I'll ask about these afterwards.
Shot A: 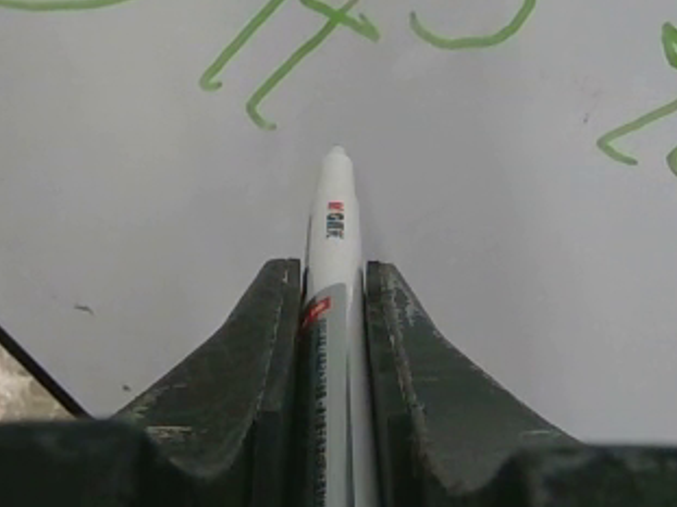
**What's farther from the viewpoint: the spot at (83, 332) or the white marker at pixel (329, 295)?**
spot at (83, 332)

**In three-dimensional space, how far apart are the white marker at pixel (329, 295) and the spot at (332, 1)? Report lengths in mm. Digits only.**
106

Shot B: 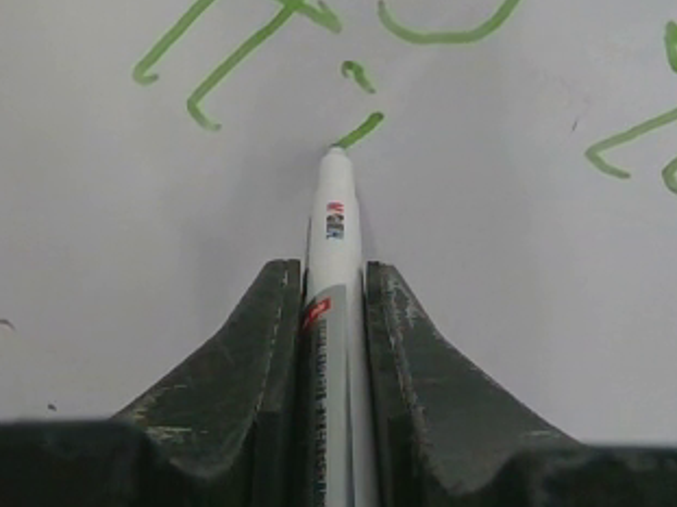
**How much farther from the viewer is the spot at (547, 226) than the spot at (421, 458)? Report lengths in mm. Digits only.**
128

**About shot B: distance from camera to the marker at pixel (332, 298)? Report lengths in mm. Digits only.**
123

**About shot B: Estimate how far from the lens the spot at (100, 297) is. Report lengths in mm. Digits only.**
233

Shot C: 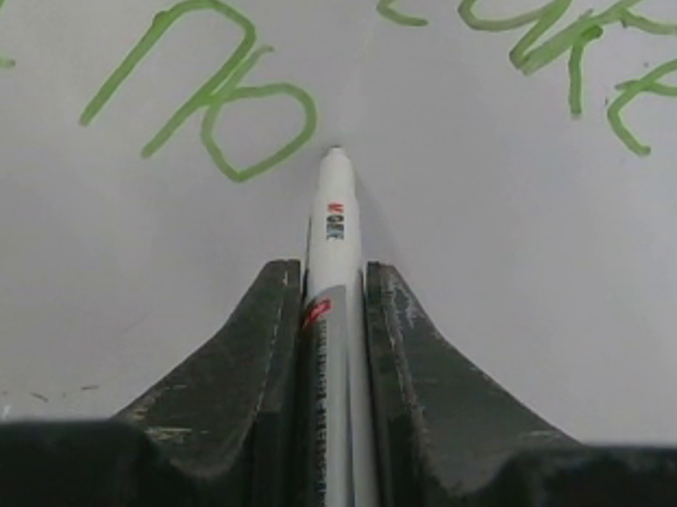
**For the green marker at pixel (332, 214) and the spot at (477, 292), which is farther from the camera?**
spot at (477, 292)

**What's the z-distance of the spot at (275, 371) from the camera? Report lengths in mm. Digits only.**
97

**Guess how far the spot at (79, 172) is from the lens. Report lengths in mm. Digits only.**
208

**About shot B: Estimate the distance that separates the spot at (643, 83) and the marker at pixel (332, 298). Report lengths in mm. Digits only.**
94

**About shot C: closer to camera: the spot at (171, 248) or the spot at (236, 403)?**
spot at (236, 403)

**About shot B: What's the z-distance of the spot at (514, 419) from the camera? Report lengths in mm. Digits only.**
84

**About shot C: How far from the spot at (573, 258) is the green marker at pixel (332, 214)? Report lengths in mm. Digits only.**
85

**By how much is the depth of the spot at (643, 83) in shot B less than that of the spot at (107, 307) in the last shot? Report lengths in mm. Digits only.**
58

